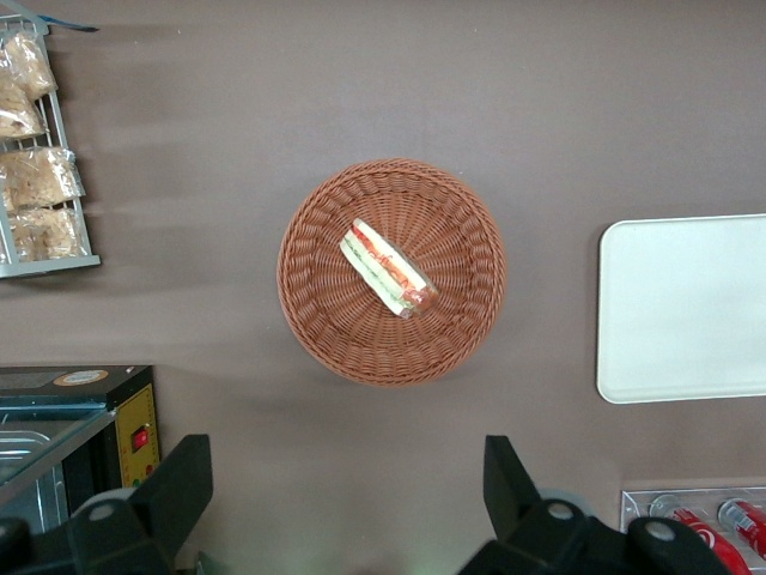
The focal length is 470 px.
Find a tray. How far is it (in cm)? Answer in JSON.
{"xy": [682, 290], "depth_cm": 63.0}
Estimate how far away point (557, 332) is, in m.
0.640
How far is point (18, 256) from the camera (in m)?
0.513
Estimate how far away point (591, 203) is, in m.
0.612
